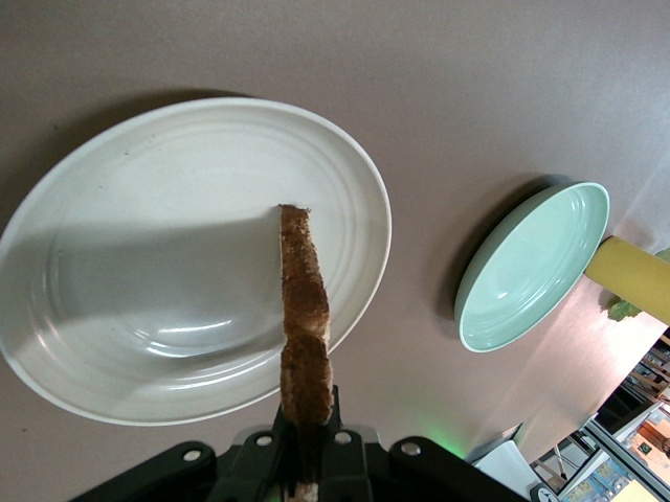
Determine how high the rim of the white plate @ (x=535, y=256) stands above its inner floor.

about 2.4 centimeters

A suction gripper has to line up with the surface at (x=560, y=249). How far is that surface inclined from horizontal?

about 17°

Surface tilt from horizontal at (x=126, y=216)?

about 8°

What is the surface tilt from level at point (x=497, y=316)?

about 19°

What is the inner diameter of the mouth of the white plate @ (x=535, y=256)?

about 18.8 centimeters

